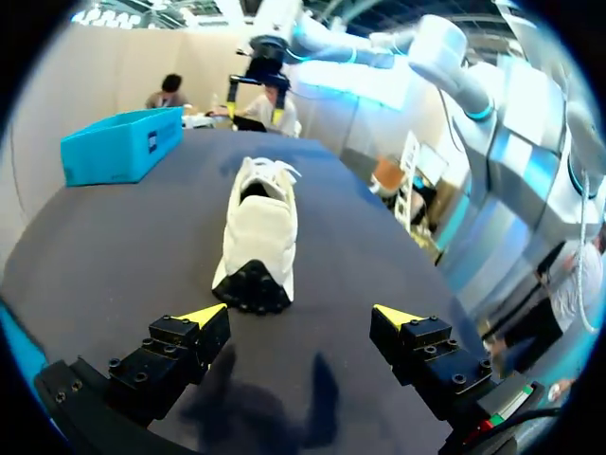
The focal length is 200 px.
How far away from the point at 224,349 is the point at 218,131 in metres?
0.941

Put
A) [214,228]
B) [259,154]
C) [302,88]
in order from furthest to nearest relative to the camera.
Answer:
[302,88]
[259,154]
[214,228]

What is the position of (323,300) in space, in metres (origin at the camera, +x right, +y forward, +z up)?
(0.027, 0.235, -0.084)

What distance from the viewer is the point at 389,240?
1.269 feet

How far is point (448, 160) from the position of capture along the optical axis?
222.0 cm

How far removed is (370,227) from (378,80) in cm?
180.2

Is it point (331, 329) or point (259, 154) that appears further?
point (259, 154)

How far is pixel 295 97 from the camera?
1700 mm

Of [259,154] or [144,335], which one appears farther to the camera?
[259,154]

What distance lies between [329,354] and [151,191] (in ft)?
1.384

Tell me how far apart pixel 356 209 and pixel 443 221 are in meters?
2.429

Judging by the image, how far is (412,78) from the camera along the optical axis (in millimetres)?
1262

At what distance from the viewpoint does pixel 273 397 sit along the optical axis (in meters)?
0.131

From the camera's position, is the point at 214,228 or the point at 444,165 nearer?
the point at 214,228

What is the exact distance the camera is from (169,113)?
42.6 centimetres

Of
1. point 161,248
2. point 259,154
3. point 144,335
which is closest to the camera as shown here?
point 144,335

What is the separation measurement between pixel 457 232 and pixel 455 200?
212.9 cm

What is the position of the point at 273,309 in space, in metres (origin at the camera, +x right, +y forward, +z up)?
(-0.030, 0.201, -0.082)

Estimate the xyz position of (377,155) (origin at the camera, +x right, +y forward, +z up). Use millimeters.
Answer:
(899, 2138, 905)

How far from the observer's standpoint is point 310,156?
2.382 ft

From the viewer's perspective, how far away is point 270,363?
0.158 m

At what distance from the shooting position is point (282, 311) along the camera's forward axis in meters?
0.210

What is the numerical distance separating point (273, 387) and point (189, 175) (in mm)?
449
